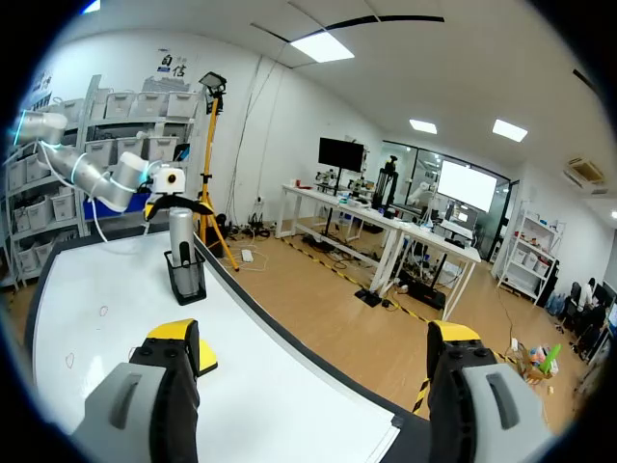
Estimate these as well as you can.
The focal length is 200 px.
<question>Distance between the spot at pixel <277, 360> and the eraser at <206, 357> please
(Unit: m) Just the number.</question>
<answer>0.12</answer>
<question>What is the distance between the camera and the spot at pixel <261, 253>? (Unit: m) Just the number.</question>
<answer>2.29</answer>
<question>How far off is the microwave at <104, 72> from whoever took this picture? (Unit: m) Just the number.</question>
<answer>microwave not visible</answer>
